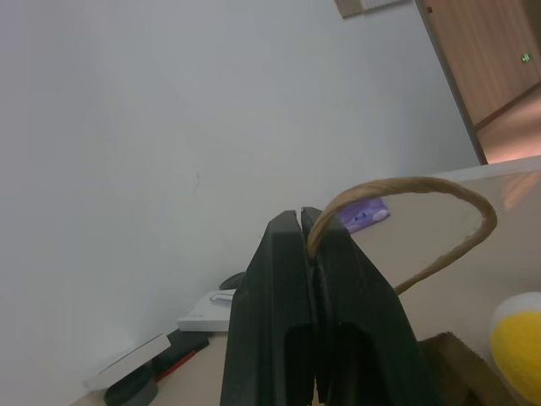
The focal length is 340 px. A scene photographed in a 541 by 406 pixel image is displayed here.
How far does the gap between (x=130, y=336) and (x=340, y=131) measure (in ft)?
2.18

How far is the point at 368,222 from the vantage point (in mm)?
685

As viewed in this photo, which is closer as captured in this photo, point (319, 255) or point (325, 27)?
point (319, 255)

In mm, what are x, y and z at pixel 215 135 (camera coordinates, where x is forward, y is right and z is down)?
(743, -123, -152)

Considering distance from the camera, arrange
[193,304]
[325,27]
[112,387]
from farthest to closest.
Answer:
1. [325,27]
2. [193,304]
3. [112,387]

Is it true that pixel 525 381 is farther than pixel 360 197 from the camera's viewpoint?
Yes

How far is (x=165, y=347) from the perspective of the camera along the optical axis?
48.9cm

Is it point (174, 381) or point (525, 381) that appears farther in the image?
point (174, 381)

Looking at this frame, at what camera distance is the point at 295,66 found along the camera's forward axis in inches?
32.59

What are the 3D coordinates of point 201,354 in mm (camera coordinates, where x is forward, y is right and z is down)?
(510, -106, 232)

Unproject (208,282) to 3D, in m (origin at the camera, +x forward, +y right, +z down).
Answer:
(0.680, -0.126, 0.161)

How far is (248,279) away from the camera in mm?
68

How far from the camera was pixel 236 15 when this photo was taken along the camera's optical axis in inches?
30.91

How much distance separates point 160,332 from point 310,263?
2.105ft

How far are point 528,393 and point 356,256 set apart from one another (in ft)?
0.76

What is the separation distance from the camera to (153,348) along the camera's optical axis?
1.586 ft

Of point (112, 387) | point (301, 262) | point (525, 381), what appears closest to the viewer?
point (301, 262)

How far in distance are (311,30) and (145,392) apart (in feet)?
2.83

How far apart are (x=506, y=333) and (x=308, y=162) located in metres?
0.63

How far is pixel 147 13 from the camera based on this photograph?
0.74m

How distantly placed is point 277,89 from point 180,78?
0.23 meters

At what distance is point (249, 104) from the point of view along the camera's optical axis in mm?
779

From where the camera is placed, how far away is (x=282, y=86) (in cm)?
81.0
